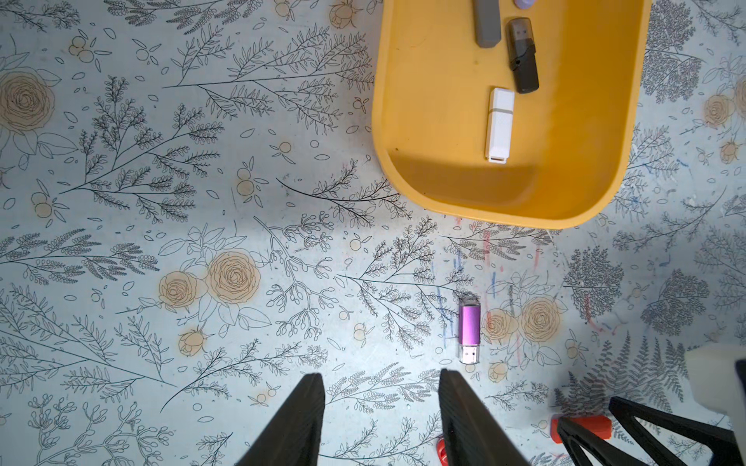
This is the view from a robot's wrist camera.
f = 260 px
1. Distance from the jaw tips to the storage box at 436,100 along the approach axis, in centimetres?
In the pointing direction, the distance still to close between the jaws and the storage box at 436,100 is 17.1 centimetres.
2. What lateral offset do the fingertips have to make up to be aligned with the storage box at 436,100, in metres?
With respect to the gripper tips, the lateral displacement of the storage box at 436,100 is 0.048 metres to the right.
